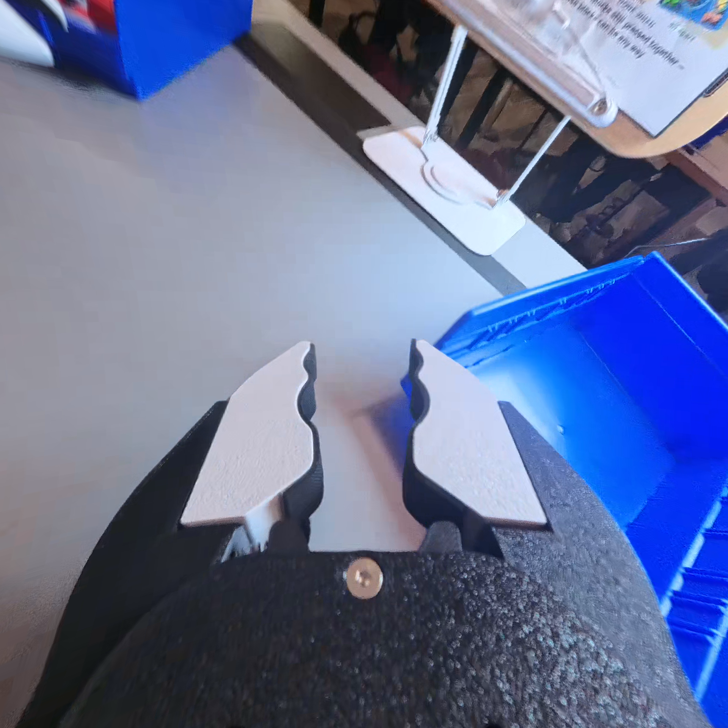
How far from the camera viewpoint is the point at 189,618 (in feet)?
0.15

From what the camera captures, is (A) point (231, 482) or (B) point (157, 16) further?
(B) point (157, 16)

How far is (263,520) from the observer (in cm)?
6.4

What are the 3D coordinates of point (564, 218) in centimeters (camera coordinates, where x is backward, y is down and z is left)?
(-205.1, -97.9, -134.6)

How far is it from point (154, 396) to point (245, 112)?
13.87 inches

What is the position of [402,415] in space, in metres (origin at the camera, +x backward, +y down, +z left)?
(-0.248, 0.042, -0.031)

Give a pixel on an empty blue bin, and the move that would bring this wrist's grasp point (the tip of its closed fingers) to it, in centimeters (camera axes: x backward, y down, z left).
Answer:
[590,374], offset (-20.1, 2.0, -25.7)

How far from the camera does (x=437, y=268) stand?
0.34 metres

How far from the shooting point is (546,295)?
0.22 metres

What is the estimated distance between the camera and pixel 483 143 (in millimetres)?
2264

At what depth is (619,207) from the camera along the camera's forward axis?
1175 mm

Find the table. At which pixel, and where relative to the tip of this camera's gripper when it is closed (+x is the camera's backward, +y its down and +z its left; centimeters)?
[157, 236], offset (-10.4, -9.5, 16.7)

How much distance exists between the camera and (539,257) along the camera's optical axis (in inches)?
16.94

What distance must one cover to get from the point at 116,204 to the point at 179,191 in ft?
0.17

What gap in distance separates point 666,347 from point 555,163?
8.402ft

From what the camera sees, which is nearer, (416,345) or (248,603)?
(248,603)

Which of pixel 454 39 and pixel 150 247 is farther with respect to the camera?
pixel 454 39

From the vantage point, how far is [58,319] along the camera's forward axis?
198mm

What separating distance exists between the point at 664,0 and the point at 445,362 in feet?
1.17
